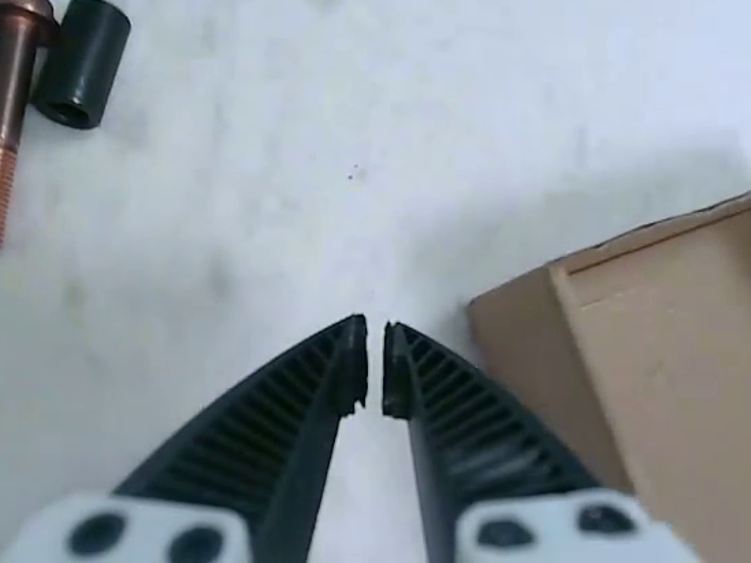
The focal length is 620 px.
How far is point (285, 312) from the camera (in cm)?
17.5
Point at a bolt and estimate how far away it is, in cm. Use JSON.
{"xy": [6, 112], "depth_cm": 16.0}
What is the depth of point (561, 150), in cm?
21.9
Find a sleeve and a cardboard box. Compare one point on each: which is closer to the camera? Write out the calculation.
Sleeve: at (82, 60), depth ≈ 16.7 cm
Cardboard box: at (691, 360), depth ≈ 21.1 cm
Compare the depths: 16.7 < 21.1
Closer: sleeve
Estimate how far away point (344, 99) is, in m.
0.199
